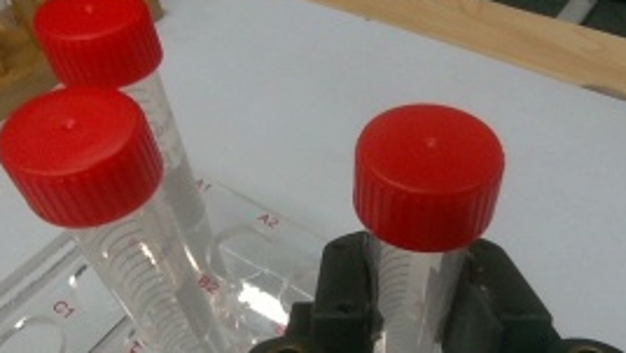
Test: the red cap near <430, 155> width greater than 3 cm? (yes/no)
No.
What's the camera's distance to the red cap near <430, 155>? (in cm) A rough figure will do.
6
